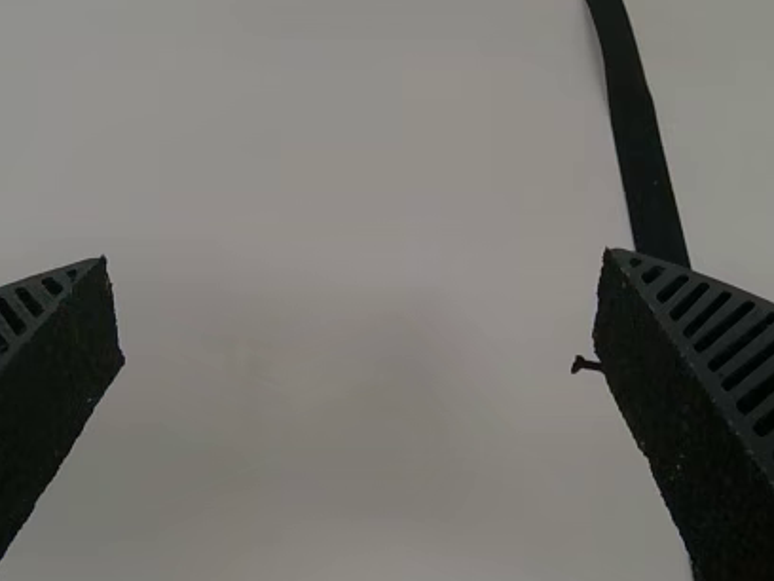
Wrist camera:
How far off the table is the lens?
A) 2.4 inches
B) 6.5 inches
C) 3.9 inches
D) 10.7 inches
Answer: D
